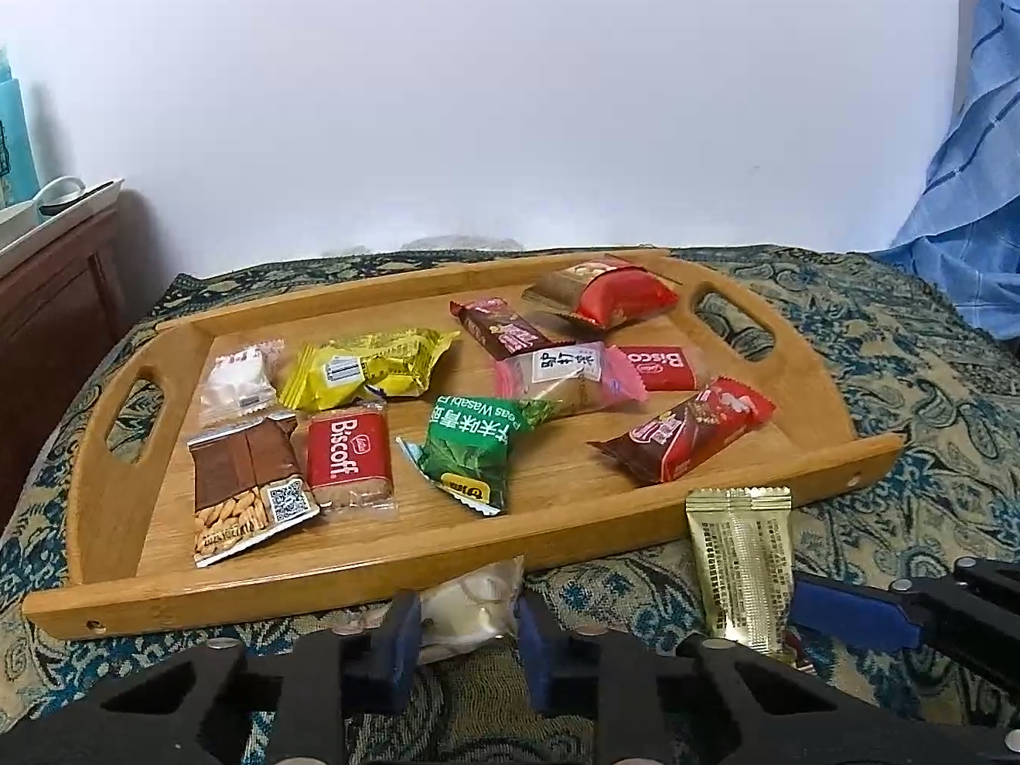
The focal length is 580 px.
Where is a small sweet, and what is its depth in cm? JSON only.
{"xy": [658, 451], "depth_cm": 22.0}
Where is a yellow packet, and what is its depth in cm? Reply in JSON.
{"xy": [391, 363], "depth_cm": 26.6}
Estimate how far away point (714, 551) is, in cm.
18.3
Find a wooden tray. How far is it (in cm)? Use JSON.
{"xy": [559, 476], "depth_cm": 23.3}
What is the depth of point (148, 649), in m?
0.187
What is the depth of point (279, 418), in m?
0.244
